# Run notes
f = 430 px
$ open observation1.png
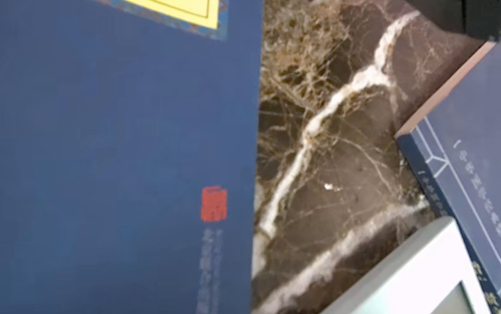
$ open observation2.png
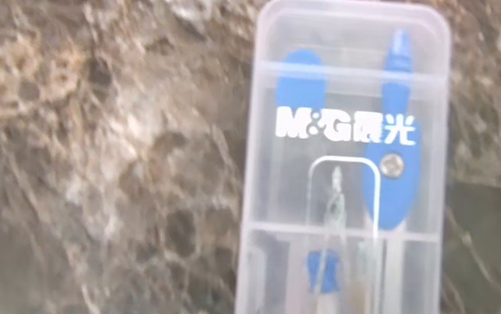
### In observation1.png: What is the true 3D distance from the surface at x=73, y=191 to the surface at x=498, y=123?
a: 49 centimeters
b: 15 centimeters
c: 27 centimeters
b: 15 centimeters

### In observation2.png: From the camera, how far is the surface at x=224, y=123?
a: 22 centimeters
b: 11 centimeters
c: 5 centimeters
b: 11 centimeters

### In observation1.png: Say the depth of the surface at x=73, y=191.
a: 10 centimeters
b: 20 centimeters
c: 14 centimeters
a: 10 centimeters

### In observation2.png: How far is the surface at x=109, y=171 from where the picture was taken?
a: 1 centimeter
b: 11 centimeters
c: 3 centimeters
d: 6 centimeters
b: 11 centimeters

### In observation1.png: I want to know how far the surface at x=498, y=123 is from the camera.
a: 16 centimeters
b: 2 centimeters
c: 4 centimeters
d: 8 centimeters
a: 16 centimeters

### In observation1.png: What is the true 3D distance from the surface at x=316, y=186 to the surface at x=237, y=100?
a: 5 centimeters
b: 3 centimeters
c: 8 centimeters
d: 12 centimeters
b: 3 centimeters

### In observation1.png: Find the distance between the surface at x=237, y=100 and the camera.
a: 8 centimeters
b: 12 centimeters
b: 12 centimeters

